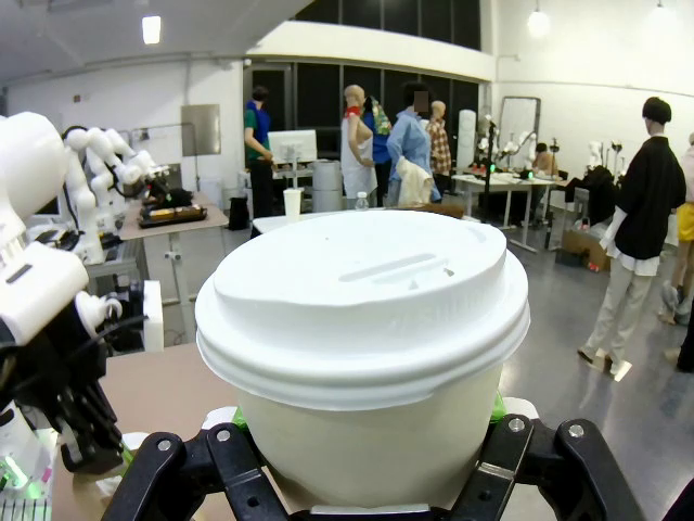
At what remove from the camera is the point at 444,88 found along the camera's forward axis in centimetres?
651.2

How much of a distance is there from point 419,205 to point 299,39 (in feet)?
14.138

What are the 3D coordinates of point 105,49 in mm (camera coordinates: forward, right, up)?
(3739, -3027, 2748)

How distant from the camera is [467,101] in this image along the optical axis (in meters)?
6.763

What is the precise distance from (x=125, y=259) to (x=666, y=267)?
221.82 inches

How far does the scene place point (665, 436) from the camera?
5.008 feet

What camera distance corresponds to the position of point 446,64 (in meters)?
6.384

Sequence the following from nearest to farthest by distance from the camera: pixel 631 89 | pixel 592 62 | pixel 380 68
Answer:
pixel 631 89
pixel 592 62
pixel 380 68

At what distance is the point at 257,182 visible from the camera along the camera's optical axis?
4.294 metres

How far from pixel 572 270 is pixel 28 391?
454.1 centimetres

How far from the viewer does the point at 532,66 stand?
5686mm

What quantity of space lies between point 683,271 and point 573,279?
4.020 ft

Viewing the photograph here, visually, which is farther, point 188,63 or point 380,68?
point 380,68

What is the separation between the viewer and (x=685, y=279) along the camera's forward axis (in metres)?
2.571

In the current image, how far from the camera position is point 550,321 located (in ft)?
9.338

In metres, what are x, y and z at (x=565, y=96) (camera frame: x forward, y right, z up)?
(5.298, 3.534, 2.799)

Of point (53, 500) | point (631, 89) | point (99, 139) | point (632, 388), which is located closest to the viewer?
point (53, 500)

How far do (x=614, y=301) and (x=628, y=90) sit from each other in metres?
4.269

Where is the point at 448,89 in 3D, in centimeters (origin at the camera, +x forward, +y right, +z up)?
(654.5, 184.0, 326.4)

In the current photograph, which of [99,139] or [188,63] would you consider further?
[188,63]

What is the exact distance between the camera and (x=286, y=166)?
4.995 metres

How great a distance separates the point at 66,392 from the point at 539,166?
631.7cm

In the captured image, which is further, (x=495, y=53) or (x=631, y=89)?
(x=495, y=53)
